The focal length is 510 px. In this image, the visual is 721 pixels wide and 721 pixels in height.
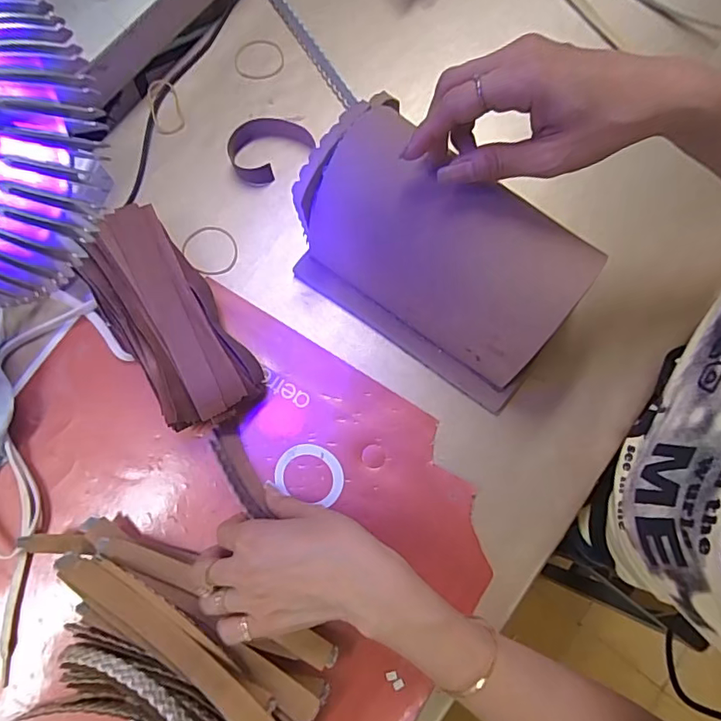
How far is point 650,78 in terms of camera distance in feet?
0.921

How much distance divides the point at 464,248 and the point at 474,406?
0.456ft

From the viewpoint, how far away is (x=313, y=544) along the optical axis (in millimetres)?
309

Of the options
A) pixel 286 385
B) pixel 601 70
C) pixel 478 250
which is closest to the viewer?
pixel 601 70

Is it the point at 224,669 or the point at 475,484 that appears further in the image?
the point at 475,484

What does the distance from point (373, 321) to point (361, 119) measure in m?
0.152

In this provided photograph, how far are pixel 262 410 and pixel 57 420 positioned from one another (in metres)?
0.168

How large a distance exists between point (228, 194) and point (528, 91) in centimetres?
28.3

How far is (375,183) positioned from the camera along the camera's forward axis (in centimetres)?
36.1

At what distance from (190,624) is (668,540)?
31.2cm

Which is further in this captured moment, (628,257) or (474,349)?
(628,257)

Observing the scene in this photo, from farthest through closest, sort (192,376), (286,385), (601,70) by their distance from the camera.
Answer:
1. (286,385)
2. (192,376)
3. (601,70)

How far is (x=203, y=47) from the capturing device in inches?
20.09

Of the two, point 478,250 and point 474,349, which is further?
point 474,349

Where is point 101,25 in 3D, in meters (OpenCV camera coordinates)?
(-0.234, -0.302, 0.472)

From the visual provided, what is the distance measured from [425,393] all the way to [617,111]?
0.227 metres

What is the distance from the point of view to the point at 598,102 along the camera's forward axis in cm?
27.4

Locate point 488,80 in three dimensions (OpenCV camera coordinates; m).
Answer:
(0.068, -0.149, 0.281)

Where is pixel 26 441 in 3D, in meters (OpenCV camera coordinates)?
(-0.271, 0.066, 0.404)

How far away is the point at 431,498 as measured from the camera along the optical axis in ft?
1.293

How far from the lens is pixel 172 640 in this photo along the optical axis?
35.1cm

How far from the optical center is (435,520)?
390 mm

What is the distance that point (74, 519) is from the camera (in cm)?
38.7
